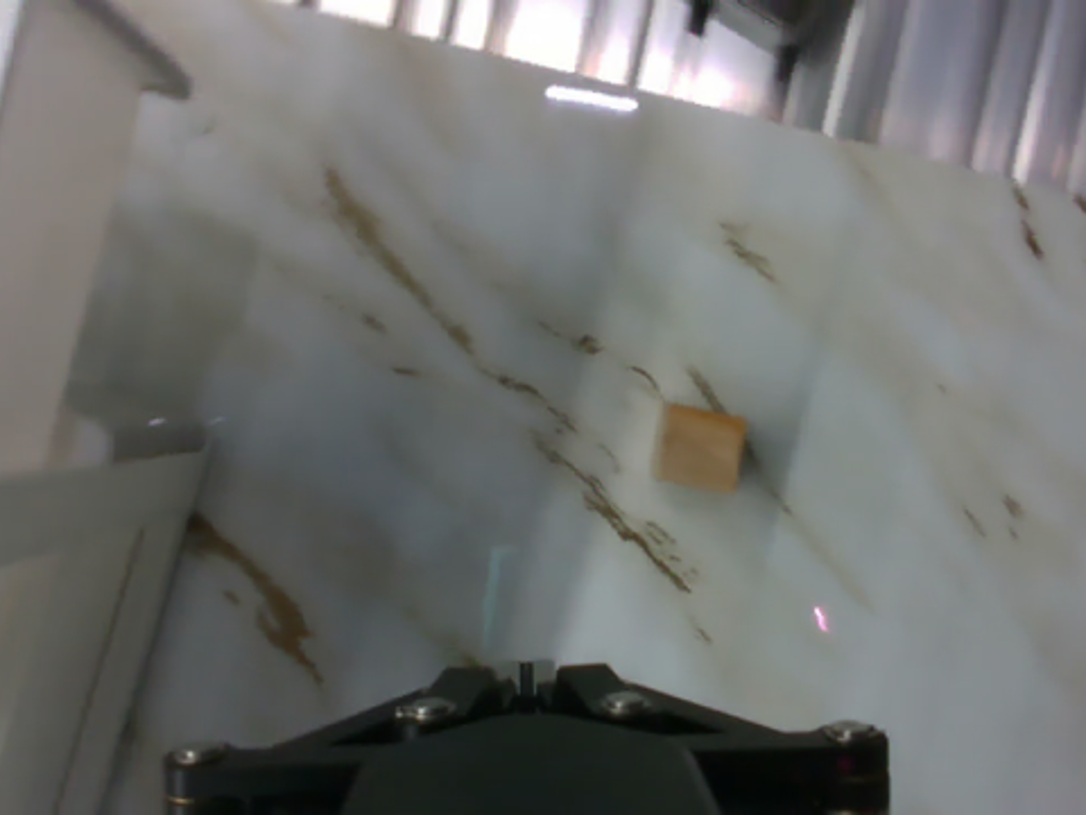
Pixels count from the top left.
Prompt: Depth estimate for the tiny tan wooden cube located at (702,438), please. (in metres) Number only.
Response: 0.405

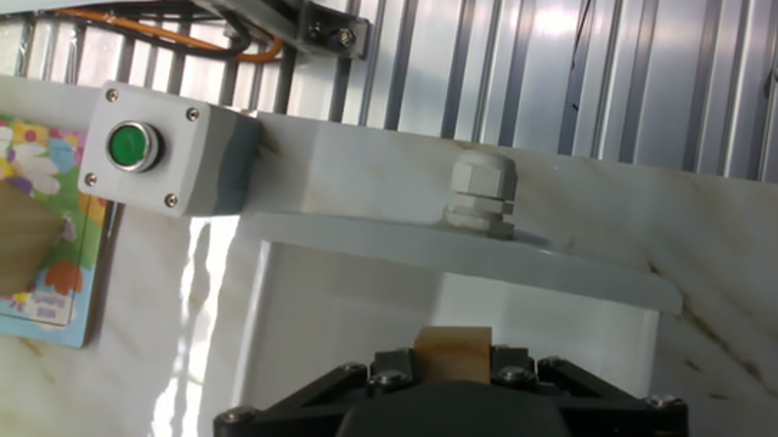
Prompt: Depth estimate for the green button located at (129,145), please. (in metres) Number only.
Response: 0.375

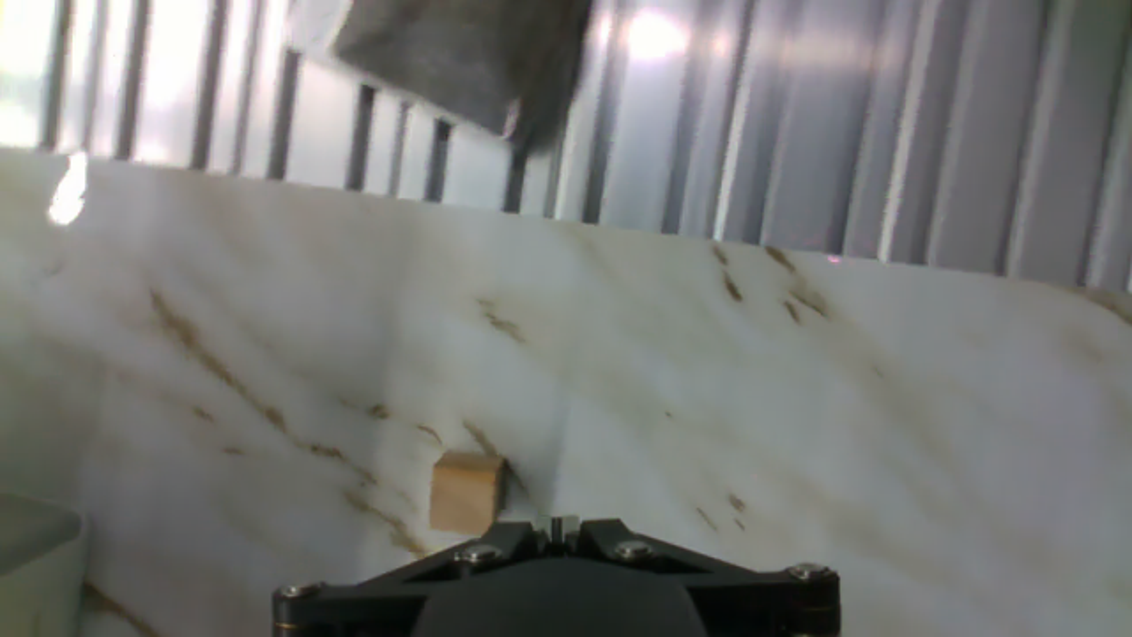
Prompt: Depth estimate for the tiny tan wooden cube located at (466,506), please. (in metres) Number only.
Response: 0.375

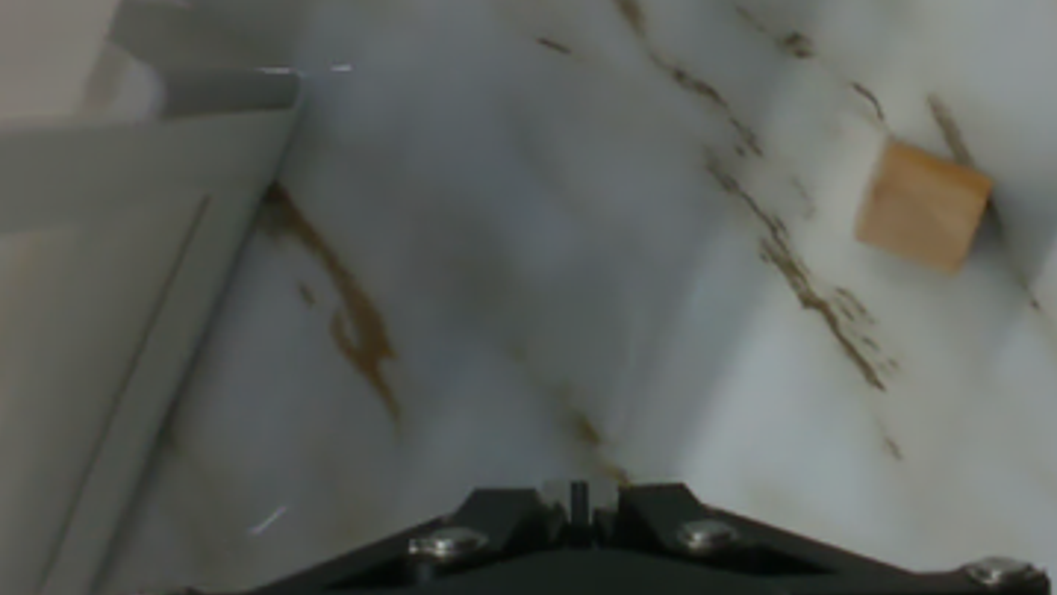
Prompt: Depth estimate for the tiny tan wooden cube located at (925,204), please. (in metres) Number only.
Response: 0.380

